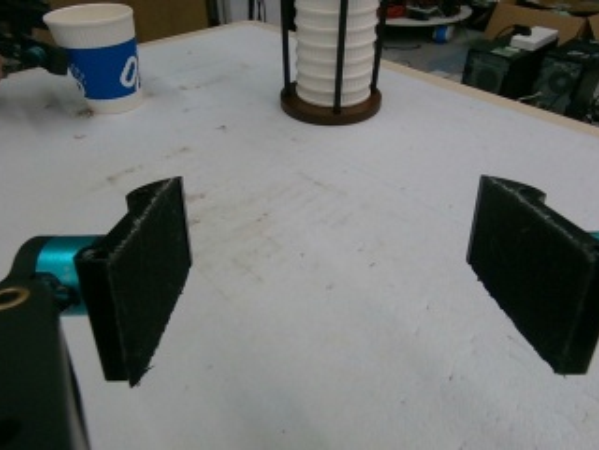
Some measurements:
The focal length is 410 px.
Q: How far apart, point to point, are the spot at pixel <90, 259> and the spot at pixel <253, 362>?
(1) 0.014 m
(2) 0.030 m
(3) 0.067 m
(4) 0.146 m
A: (4) 0.146 m
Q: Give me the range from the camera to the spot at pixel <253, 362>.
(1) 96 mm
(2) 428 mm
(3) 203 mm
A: (3) 203 mm
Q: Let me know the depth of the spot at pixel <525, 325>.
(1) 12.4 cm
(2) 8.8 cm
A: (2) 8.8 cm
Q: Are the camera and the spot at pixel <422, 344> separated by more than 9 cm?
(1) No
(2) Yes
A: (2) Yes
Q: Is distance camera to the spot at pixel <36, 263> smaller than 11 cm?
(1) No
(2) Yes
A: (2) Yes
